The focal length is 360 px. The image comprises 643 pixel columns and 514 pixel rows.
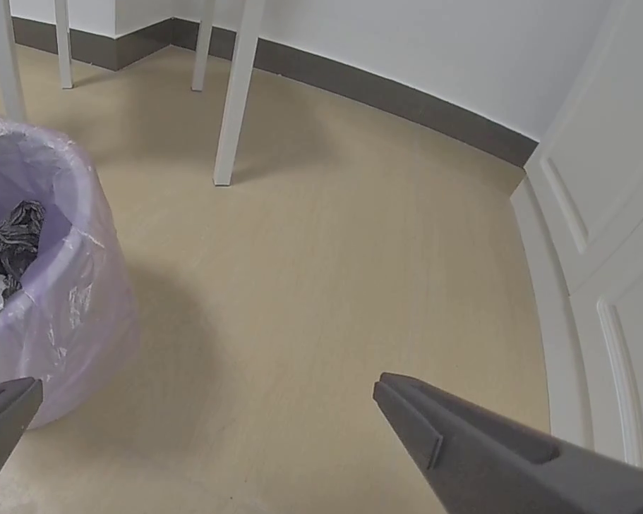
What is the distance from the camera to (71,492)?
0.267 m

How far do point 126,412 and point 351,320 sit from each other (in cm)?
31.1

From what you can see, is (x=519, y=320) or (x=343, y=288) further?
(x=519, y=320)

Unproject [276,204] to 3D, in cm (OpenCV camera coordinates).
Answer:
(-7.5, -8.8, 62.2)

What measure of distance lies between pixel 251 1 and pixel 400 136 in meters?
0.624

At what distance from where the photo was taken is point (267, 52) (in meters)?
0.950

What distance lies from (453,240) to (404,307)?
22.3cm

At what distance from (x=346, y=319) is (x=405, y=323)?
0.094 m

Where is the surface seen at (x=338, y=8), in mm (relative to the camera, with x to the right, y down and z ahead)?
(81, -641, 849)

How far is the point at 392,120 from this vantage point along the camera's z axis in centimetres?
99.7

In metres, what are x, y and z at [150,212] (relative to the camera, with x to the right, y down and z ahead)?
(-0.260, -0.065, 0.516)

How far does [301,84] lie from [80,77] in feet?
2.030

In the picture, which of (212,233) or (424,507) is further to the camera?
(212,233)

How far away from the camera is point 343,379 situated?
45.9cm

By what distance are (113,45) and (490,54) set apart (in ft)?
3.221

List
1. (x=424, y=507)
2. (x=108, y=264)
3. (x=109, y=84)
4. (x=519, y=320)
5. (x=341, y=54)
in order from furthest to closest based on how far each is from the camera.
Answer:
(x=341, y=54) → (x=109, y=84) → (x=519, y=320) → (x=424, y=507) → (x=108, y=264)

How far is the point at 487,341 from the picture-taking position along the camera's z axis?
57.9 cm

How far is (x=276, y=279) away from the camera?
51.9 cm

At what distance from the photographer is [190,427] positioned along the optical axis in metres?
0.357

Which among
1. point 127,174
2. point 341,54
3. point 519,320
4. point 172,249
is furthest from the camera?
point 341,54

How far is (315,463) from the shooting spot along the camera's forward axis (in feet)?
1.256

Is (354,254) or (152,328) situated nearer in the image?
(152,328)

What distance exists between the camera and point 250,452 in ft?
1.199
